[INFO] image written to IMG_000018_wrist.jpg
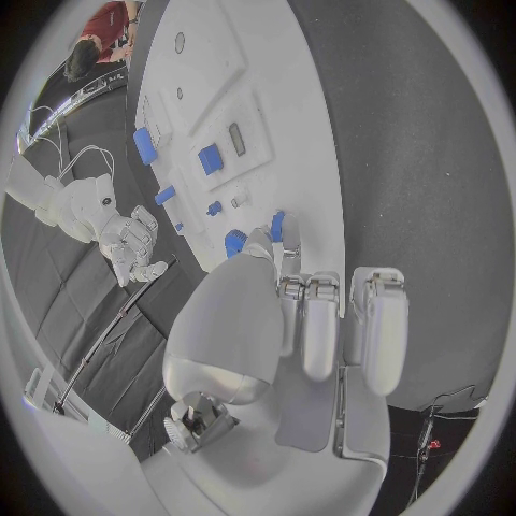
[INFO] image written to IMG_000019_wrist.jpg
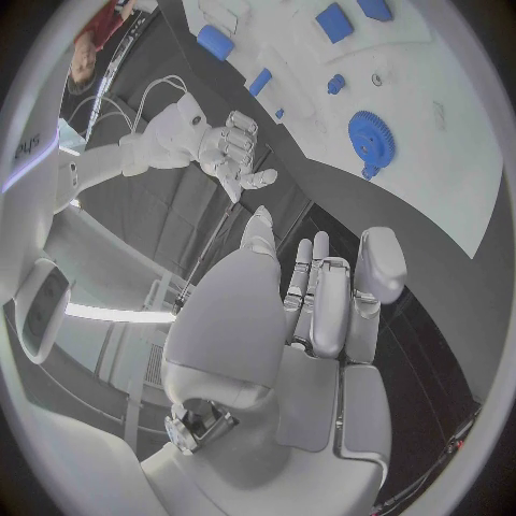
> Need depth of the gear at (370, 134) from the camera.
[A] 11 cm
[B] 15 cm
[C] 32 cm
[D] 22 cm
A
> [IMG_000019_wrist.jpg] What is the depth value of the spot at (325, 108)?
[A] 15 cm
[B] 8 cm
A
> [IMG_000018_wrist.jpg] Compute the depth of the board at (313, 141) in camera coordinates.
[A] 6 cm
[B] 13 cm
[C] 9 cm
C
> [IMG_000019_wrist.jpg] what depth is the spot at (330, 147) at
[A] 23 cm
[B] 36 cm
A
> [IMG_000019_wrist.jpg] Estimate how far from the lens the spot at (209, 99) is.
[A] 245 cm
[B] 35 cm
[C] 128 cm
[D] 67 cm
D
